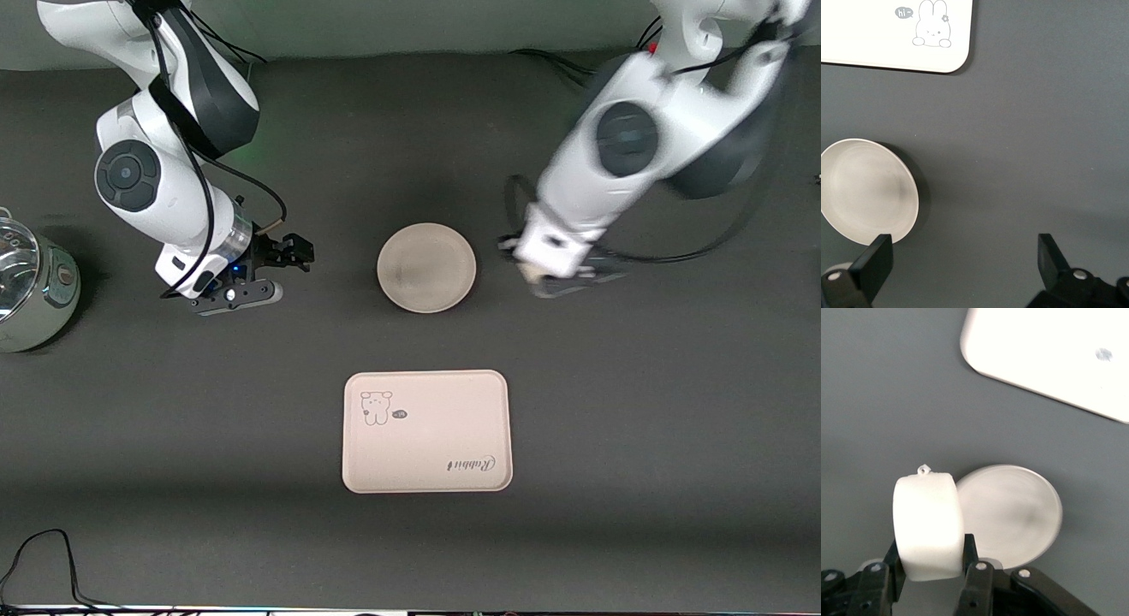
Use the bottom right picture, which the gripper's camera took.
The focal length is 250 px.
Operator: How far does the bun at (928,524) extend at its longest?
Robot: ~0.069 m
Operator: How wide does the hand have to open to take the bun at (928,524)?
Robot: ~0.038 m
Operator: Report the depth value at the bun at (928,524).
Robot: ~0.133 m
